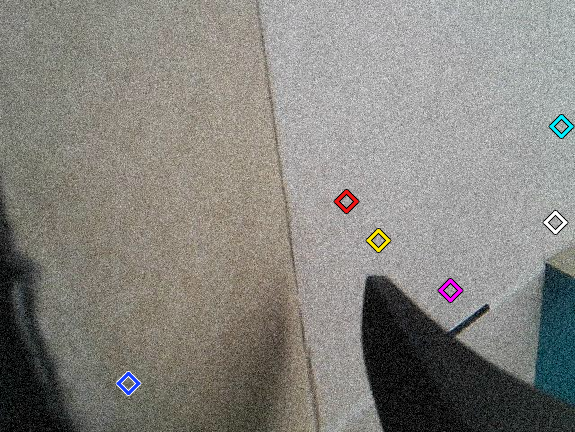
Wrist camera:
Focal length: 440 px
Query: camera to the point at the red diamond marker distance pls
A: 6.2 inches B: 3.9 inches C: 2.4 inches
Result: A
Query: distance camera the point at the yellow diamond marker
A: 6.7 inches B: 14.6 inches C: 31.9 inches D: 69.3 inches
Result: A
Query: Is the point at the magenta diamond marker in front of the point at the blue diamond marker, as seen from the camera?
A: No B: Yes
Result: A
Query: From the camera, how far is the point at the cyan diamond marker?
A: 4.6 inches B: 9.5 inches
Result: B
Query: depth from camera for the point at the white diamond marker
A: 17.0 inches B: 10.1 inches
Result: B
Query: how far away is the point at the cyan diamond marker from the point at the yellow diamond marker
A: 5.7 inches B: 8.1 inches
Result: A
